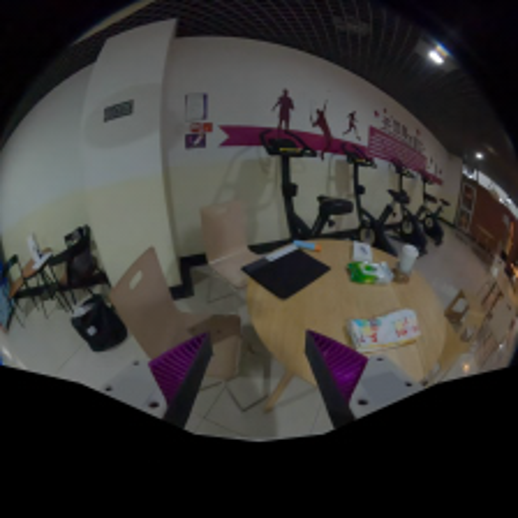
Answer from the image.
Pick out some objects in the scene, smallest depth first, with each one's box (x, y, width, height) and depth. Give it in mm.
white cup: [398, 245, 21, 30], 750 mm
wooden chair: [109, 247, 138, 162], 755 mm
green wipes pack: [347, 261, 46, 23], 783 mm
black mat: [243, 250, 88, 48], 821 mm
black bag: [72, 294, 55, 58], 1069 mm
wooden chair: [201, 201, 58, 93], 1519 mm
exercise bike: [259, 130, 95, 110], 1633 mm
exercise bike: [342, 143, 56, 114], 2218 mm
exercise bike: [386, 160, 42, 94], 2822 mm

